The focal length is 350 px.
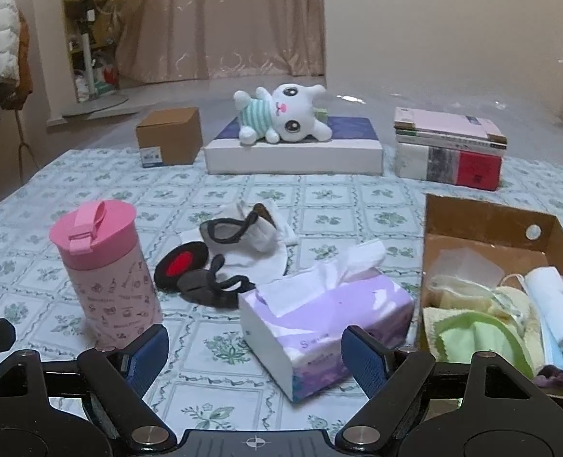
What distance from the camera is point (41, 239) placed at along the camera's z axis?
0.522m

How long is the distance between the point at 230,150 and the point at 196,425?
1.750 feet

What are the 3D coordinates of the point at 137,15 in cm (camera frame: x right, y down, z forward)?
(-89.7, -140.0, 191.9)

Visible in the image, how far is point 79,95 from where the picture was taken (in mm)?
1772

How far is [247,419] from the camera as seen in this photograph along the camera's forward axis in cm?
27.0

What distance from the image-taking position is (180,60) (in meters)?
2.081

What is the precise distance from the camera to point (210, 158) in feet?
2.313

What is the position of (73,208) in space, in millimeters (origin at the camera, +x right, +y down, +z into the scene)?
(-397, -42, 614)

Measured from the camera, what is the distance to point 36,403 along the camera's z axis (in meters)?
0.053

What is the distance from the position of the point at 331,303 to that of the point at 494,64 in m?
1.543

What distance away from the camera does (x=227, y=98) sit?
138.6 centimetres

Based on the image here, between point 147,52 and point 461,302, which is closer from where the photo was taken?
point 461,302

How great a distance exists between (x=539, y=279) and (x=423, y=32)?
128.4cm

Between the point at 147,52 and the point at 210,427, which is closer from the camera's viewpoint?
the point at 210,427

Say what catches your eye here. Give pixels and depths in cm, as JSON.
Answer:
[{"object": "cardboard box", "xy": [492, 215], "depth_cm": 45.0}, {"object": "tissue pack", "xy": [326, 319], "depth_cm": 27.9}, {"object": "white sock", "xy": [256, 244], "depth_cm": 45.6}]

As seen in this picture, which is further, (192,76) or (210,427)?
(192,76)

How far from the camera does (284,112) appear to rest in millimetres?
663

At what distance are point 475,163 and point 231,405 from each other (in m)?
0.606
